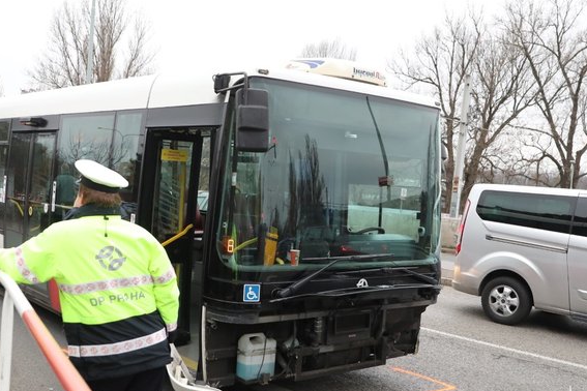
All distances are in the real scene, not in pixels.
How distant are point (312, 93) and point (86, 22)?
3021 centimetres

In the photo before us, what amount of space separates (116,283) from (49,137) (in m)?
5.34

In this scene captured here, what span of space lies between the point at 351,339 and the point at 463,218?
5556 mm

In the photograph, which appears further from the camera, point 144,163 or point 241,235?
point 144,163

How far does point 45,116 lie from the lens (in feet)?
26.4

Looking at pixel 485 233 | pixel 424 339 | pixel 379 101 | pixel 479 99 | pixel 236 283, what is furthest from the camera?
pixel 479 99

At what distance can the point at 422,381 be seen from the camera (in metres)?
6.28

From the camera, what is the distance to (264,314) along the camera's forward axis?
4742mm

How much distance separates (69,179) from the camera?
735 cm

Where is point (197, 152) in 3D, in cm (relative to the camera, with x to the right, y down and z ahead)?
(-84, -37, 574)

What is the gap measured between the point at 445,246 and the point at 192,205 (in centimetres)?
1739

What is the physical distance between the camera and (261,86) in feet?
16.0

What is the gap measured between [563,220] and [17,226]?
23.7ft

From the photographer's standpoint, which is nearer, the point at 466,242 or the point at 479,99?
the point at 466,242

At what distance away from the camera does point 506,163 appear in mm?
38389

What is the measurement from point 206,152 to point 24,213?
156 inches

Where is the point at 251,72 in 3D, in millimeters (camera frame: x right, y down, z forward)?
(-311, -884, 4849)

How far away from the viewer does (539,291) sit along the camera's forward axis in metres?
9.21

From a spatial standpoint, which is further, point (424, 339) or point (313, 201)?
point (424, 339)

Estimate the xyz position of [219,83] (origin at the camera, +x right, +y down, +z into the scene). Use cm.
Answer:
(-55, -83, 495)

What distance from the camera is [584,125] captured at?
3847cm

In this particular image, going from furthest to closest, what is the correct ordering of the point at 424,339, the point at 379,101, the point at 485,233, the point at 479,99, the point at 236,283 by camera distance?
1. the point at 479,99
2. the point at 485,233
3. the point at 424,339
4. the point at 379,101
5. the point at 236,283

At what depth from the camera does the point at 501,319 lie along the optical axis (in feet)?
31.1
